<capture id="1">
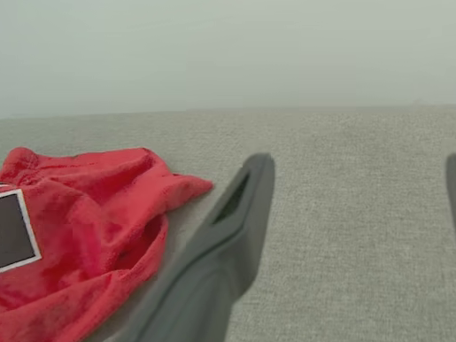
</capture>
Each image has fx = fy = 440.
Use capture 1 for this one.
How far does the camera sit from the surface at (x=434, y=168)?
Approximately 0.323 m.
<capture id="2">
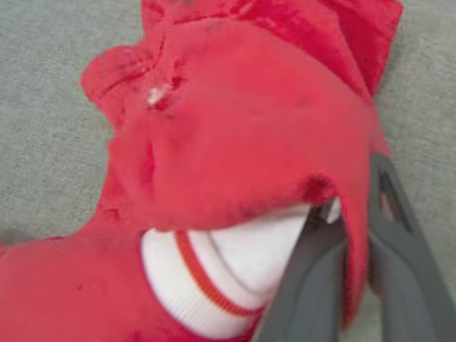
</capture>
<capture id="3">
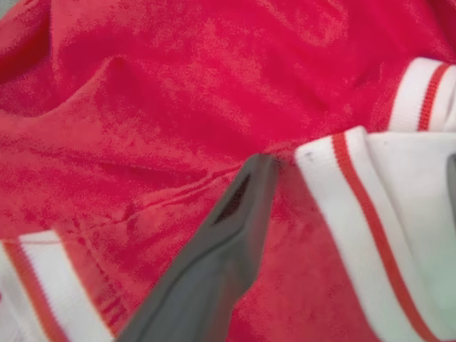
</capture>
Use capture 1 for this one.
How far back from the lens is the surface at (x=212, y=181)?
Approximately 0.382 m.
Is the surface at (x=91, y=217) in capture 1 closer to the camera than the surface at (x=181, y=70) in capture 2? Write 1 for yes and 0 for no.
0
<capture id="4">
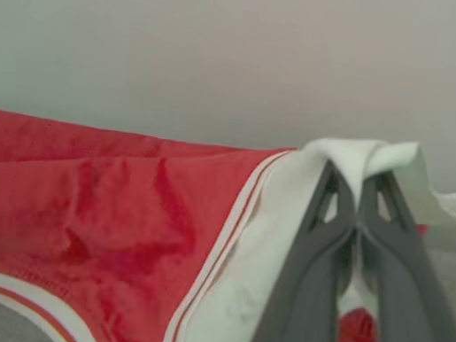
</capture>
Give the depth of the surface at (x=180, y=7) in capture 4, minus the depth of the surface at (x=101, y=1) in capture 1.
-0.321 m.
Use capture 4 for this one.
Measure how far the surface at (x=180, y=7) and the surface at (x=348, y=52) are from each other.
Approximately 0.140 m.
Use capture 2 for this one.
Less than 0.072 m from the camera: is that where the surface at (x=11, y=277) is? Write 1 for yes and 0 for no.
0
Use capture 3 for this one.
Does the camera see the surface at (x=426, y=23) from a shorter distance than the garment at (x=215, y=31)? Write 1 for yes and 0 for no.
1
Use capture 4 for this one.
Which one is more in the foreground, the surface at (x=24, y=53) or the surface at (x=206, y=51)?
The surface at (x=206, y=51).
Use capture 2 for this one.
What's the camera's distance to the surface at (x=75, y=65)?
Approximately 0.254 m.
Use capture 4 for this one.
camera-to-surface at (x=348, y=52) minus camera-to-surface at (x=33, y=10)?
Approximately -0.103 m.
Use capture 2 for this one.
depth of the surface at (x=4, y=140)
Approximately 0.252 m.
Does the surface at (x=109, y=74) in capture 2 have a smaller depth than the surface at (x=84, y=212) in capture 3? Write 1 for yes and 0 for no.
0
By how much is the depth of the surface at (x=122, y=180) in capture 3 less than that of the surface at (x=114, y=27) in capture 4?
0.238 m.
